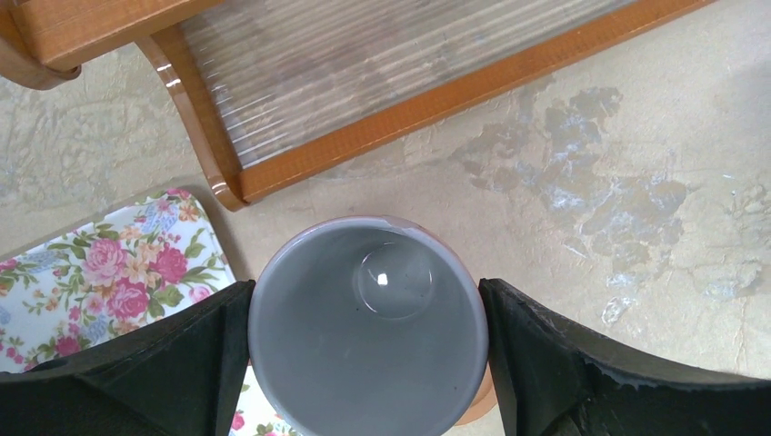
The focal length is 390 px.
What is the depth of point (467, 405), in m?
0.115
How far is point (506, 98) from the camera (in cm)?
28.3
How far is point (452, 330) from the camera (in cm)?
13.9
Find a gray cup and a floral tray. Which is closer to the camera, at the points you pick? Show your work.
Gray cup: pixel (367, 324), depth ~ 16.6 cm
Floral tray: pixel (111, 277), depth ~ 28.2 cm
Compare the depths: 16.6 < 28.2
Closer: gray cup
